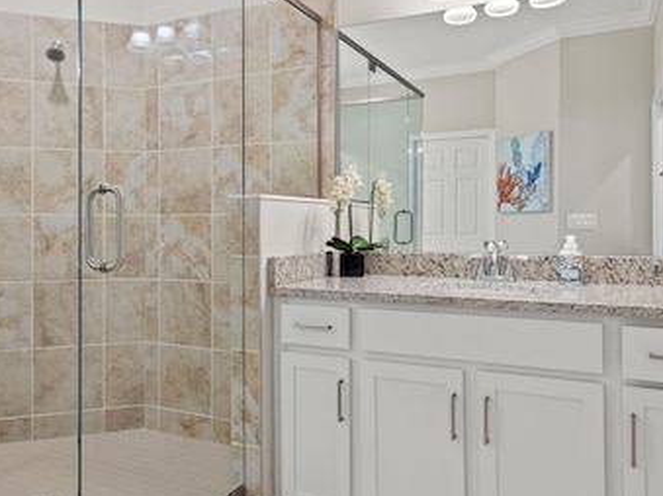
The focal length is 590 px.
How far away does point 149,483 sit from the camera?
200 cm

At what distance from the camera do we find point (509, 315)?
1762 millimetres

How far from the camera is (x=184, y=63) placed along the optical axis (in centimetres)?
224

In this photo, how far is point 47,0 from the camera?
5.96 feet

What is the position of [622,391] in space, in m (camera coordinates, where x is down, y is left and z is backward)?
(0.38, -0.78, -1.64)

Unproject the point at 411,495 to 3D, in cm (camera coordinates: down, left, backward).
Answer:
(78, -25, -190)

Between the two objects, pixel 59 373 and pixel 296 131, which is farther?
pixel 296 131

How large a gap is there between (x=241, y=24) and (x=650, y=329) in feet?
6.40

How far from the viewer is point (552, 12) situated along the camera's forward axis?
2.30m

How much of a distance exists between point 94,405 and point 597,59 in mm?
2155

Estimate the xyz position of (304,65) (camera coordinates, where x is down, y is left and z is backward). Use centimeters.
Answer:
(-83, 13, -267)

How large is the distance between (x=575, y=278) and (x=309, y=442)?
1137 mm

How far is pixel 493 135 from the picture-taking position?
2.41 m

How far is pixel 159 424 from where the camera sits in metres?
2.05

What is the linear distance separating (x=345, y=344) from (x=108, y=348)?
0.77 meters

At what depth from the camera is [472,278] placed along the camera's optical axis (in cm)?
244

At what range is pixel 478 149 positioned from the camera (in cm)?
244

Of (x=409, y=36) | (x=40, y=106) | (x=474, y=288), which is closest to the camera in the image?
(x=40, y=106)

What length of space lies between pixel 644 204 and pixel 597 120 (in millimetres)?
353

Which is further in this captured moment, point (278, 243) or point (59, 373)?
point (278, 243)

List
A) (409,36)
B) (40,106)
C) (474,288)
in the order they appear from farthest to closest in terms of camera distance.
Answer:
1. (409,36)
2. (474,288)
3. (40,106)

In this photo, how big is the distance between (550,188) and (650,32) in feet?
2.12

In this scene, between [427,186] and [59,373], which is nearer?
[59,373]
